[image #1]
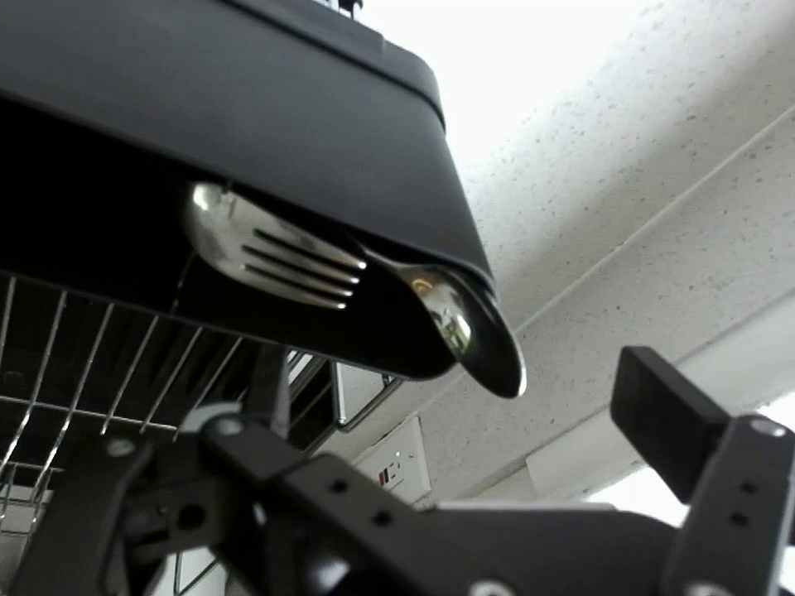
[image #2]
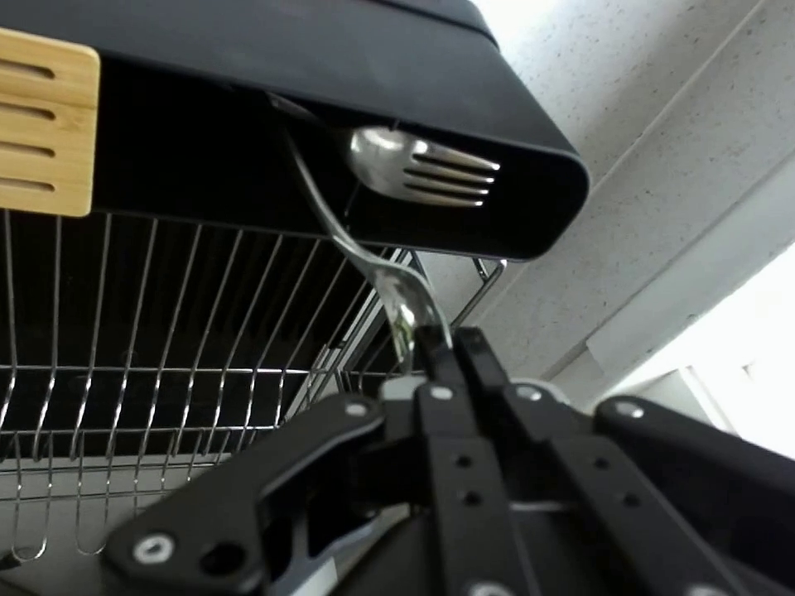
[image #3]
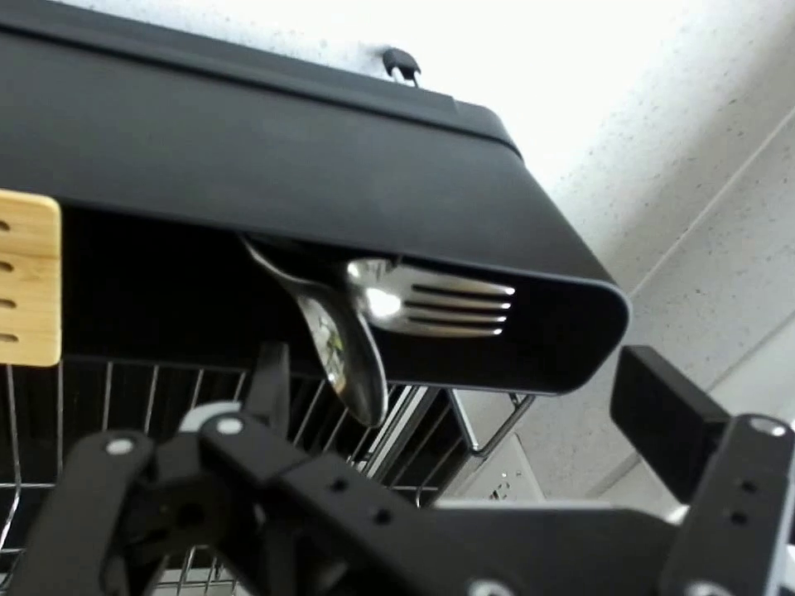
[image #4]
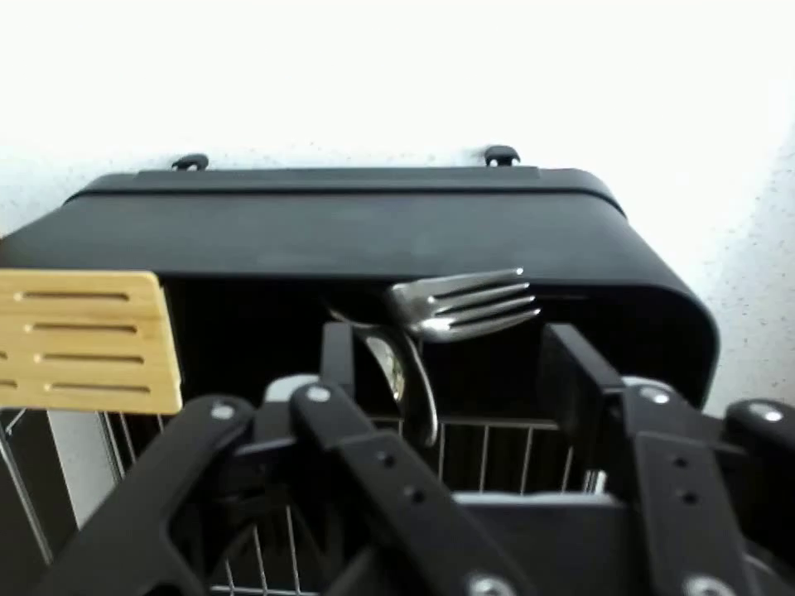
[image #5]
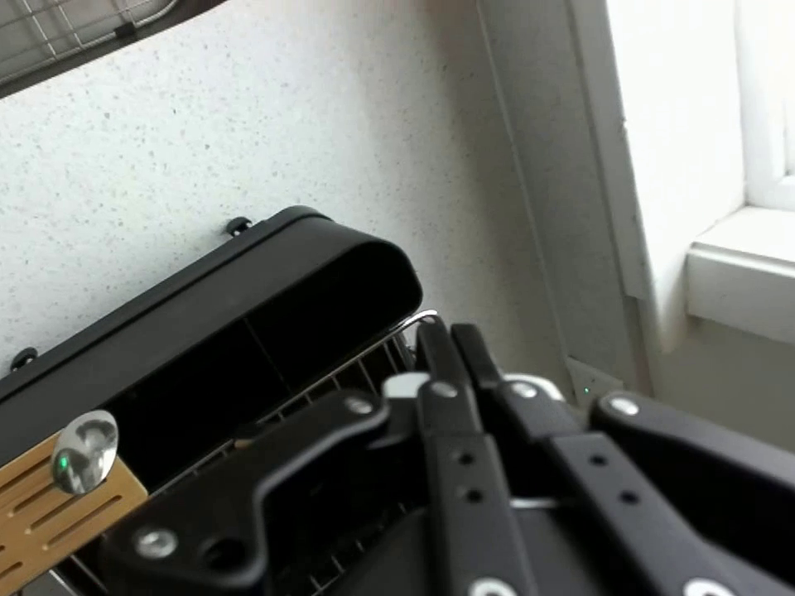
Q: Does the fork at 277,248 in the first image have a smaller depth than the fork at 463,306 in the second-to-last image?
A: yes
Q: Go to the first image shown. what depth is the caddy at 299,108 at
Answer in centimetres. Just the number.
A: 19.6
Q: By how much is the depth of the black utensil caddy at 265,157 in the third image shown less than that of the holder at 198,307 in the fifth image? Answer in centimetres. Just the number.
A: 16.5
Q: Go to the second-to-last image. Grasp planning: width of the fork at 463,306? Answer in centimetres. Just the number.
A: 2.2
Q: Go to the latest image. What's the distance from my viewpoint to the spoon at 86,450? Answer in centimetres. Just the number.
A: 28.7
